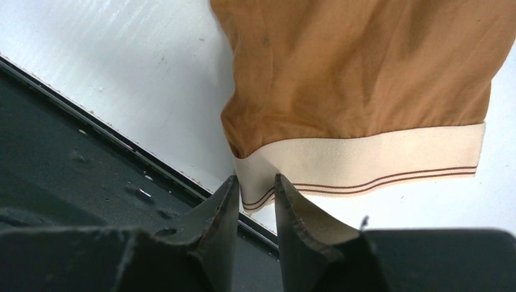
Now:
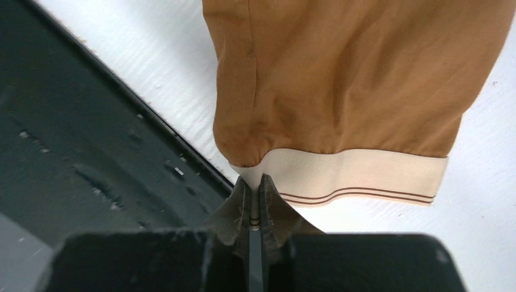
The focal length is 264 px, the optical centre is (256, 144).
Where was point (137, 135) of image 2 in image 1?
[82, 157]
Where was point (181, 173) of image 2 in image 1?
[148, 195]
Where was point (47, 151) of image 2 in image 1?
out of view
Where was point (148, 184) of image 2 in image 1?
[106, 216]
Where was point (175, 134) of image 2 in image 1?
[133, 149]
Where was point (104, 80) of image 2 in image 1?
[24, 90]
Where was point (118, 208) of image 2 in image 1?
hidden
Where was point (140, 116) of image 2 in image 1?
[83, 132]
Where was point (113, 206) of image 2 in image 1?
hidden
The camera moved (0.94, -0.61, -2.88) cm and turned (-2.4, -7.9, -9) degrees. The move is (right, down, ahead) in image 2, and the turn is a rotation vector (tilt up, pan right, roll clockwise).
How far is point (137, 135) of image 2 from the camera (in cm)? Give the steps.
In image 1: (82, 157)
Lens distortion: small
Corrected for the turn = (82, 157) rotated by (2.4, 7.9, 9) degrees = (131, 123)
Disparity in y = 123 − 135 = -12 px
Pixels from centre = 123 − 144 = -21 px
Depth = (focal length × move down − pixels from centre × move ahead) / disparity = (264 × (-0.61) − (-21) × (-2.88)) / (-12) = (-161.04 − 60.48) / (-12) = -221.52 / (-12) = 18.5 cm
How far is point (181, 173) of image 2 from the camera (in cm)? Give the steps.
In image 1: (148, 195)
Lens distortion: small
Corrected for the turn = (148, 195) rotated by (2.4, 7.9, 9) degrees = (183, 168)
Disparity in y = 168 − 173 = -5 px, too small to triangulate
Depth by eye ≈ 18.6 cm
